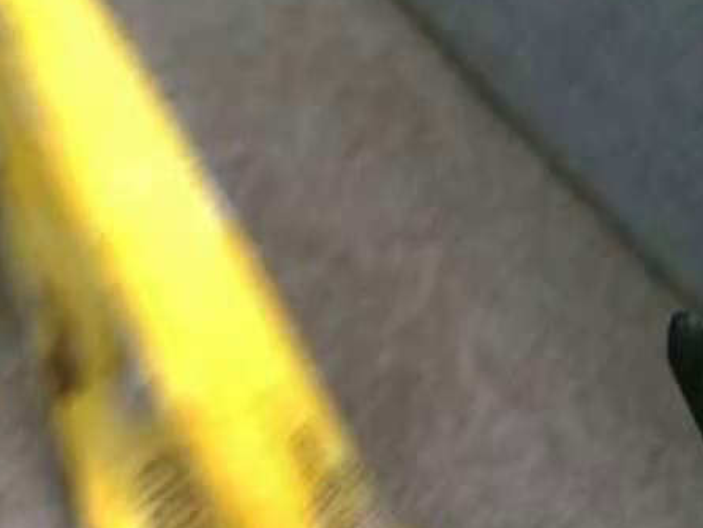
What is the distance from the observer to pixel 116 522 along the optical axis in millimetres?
143

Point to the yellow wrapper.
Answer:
[201, 495]

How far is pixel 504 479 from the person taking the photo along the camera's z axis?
207 mm

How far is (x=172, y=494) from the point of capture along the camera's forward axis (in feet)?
0.473

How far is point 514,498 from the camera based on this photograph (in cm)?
20.7

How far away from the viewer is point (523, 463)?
21.3cm

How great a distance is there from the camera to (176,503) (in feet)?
0.473

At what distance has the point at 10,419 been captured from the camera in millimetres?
148

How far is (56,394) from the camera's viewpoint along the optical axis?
0.495ft
